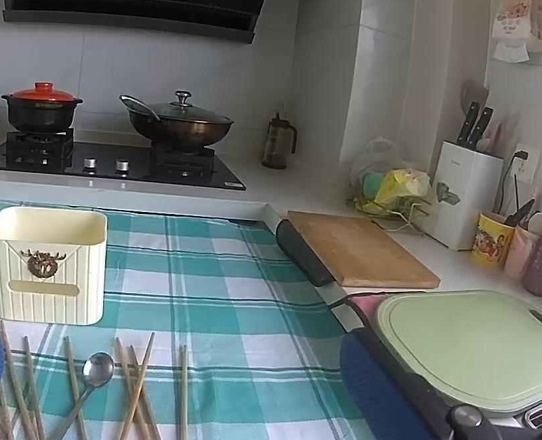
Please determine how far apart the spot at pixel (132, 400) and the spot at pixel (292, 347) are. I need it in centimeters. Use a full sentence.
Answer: The Euclidean distance from the spot at pixel (132, 400) to the spot at pixel (292, 347) measures 25.5 cm.
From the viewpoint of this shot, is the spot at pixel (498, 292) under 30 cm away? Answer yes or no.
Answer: no
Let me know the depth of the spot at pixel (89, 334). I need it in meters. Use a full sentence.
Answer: In camera coordinates, the spot at pixel (89, 334) has a depth of 0.491 m.
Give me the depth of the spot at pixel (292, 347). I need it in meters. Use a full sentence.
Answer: Along the camera's viewing axis, the spot at pixel (292, 347) is 0.579 m out.
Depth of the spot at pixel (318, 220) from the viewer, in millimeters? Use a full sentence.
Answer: Seen from the camera, the spot at pixel (318, 220) lies at a depth of 900 mm.
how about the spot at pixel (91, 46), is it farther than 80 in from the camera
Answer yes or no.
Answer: no
